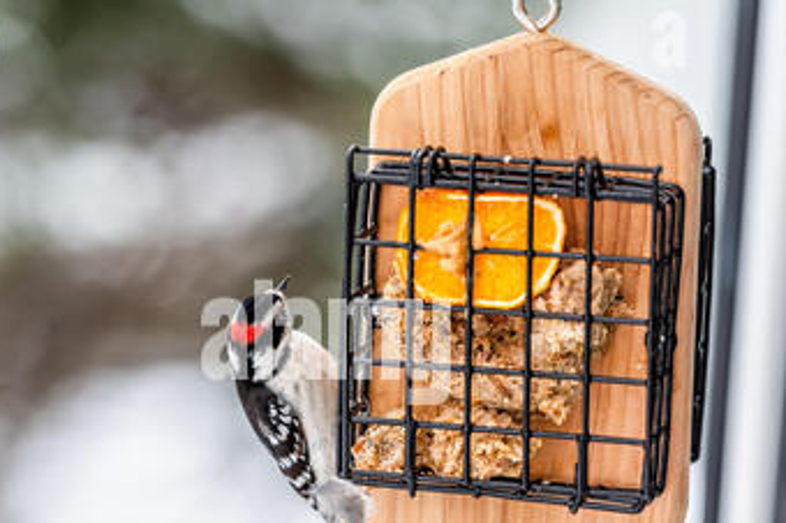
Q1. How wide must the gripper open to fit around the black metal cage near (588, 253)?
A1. 137 millimetres.

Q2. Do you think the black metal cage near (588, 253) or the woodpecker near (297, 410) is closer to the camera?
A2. The black metal cage.

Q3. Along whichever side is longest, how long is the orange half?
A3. 64 millimetres.

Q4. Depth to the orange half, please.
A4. 631 millimetres.

